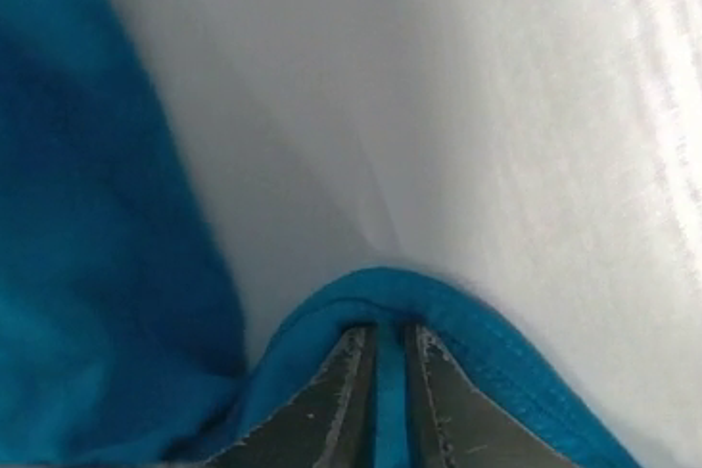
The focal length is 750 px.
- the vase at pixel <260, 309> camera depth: Vase not found
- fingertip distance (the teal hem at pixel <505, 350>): 2.5 cm
